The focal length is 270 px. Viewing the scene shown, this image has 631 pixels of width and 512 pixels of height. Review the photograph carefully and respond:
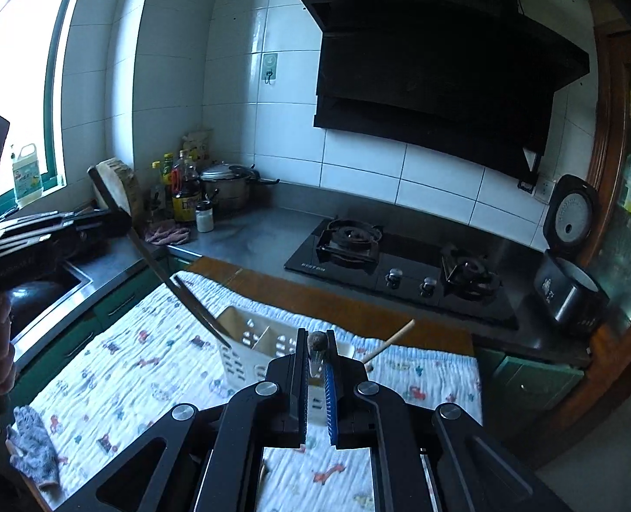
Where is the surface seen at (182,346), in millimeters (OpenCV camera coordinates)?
(-265, 176, 462)

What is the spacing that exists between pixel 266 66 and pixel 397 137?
646mm

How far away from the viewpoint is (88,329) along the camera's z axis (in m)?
0.55

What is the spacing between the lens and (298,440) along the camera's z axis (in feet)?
0.21

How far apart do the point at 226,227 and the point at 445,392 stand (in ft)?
2.92

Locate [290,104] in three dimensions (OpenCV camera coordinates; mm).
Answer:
(-102, -644, 1001)

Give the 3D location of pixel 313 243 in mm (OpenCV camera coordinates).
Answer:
(-6, -42, 920)

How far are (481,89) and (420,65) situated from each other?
0.751 feet

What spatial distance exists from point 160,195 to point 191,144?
331 millimetres

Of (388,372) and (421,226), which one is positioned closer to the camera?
(388,372)

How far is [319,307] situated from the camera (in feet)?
2.04

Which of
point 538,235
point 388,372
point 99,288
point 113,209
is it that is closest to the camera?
point 113,209

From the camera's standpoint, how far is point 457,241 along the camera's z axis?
1001 millimetres

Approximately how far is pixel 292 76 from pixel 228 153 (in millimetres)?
490

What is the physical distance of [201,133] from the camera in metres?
1.12

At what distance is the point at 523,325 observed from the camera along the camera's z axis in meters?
0.63

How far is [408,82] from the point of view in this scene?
0.74 m

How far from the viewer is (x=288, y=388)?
0.08 metres

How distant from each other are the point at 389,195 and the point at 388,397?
1.06 meters

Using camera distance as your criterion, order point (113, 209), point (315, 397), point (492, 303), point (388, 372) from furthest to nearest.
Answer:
point (492, 303) > point (388, 372) > point (315, 397) > point (113, 209)

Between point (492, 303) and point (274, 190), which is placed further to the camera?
point (274, 190)

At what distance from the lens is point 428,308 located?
67.6cm

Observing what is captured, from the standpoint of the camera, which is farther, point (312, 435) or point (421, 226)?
point (421, 226)
